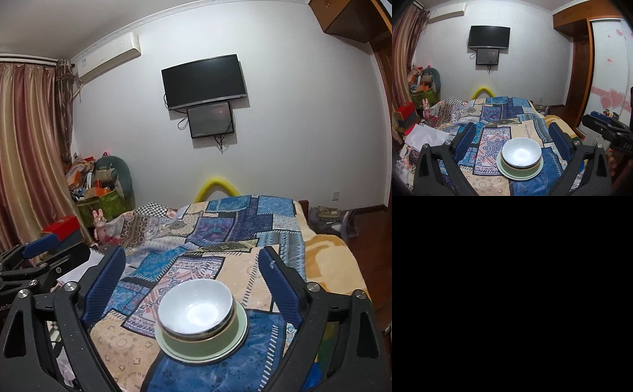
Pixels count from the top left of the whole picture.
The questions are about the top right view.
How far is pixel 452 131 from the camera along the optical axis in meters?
0.575

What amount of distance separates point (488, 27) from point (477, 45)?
401 mm

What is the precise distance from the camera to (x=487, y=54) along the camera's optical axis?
142.0 cm

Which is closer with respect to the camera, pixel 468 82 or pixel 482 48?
pixel 482 48

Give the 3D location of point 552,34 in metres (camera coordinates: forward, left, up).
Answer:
(1.663, -0.941, 1.469)

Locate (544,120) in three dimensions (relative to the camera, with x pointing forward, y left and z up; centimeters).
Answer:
(64.4, -23.3, -17.1)

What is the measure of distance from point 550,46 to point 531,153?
2.118 m

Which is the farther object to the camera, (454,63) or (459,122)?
(454,63)

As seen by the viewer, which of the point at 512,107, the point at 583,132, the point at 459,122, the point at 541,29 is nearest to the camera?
the point at 459,122

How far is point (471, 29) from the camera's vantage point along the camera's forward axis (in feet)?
3.865

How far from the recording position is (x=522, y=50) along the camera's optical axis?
1.630 m

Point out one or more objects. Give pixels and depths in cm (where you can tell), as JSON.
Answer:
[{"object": "white folded cloth", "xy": [425, 137]}, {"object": "green bowl", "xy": [520, 172], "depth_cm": 23.6}, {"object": "wall TV", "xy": [489, 37], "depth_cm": 132.8}, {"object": "white bowl", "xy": [521, 152], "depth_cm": 33.4}, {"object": "patchwork bedspread", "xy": [494, 135], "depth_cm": 49.3}, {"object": "pale plate", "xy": [503, 170], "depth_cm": 26.4}]

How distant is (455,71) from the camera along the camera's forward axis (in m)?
1.416

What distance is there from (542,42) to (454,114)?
80.35 inches

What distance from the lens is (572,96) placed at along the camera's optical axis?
2048mm

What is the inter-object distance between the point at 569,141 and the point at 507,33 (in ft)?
5.882

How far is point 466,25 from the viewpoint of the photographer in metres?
1.172

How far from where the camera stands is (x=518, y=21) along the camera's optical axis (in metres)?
1.393
